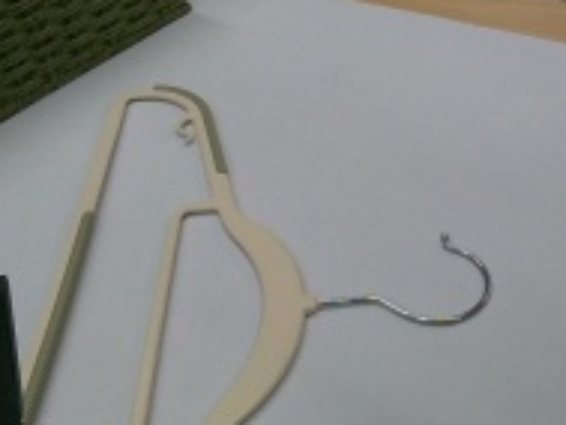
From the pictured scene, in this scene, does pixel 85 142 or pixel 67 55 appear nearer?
pixel 85 142

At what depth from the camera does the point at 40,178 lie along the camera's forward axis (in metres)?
0.39

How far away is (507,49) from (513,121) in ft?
0.26

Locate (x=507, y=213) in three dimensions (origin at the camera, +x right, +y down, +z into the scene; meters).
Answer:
(0.107, 0.001, 0.316)

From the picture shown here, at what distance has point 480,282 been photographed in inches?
11.24

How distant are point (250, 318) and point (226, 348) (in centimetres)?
1.9

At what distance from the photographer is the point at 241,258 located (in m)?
0.32

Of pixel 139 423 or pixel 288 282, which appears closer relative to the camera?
pixel 139 423

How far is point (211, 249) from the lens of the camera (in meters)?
0.33

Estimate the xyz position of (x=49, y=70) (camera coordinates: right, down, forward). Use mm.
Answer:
(-167, -101, 466)

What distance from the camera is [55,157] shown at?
0.41m

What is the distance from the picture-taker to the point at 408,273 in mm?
295

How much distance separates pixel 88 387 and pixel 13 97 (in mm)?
261

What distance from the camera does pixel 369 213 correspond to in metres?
0.33

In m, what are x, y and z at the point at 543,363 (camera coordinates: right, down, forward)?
(0.100, 0.058, 0.251)

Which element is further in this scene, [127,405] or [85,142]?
[85,142]

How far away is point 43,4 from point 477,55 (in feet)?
0.96

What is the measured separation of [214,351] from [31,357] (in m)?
0.08

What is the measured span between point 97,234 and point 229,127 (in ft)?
0.37

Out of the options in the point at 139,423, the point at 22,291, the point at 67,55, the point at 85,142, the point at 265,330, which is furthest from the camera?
the point at 67,55

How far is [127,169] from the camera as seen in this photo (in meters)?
0.39

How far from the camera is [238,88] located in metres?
0.44

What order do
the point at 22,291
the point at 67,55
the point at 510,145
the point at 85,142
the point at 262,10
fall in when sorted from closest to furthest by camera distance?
the point at 22,291 < the point at 510,145 < the point at 85,142 < the point at 67,55 < the point at 262,10
